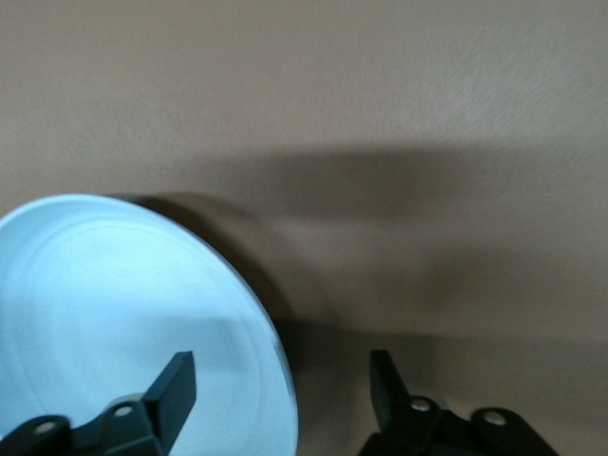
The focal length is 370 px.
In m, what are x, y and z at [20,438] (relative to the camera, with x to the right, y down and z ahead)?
(-0.075, 0.055, 0.097)

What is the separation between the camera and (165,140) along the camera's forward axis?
187 mm

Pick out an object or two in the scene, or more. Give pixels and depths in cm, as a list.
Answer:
- blue plate (123, 314): 21.0 cm

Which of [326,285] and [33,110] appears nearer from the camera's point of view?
[326,285]

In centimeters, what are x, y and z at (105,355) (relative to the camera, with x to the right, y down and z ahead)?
(-12.1, 7.6, 22.0)

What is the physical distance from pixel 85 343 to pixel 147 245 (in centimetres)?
8.5

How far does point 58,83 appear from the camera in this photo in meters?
0.200

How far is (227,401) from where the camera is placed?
0.201 metres

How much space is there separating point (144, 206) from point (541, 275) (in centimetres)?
19.3

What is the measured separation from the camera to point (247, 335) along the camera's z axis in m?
0.187

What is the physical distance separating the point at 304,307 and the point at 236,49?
12.5 cm

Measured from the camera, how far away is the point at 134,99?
0.188 metres

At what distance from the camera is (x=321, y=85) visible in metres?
0.158

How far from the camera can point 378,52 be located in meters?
0.149

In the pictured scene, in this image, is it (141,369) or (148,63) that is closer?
(148,63)

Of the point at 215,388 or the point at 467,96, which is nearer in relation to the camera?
the point at 467,96

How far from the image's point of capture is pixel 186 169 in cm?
18.7
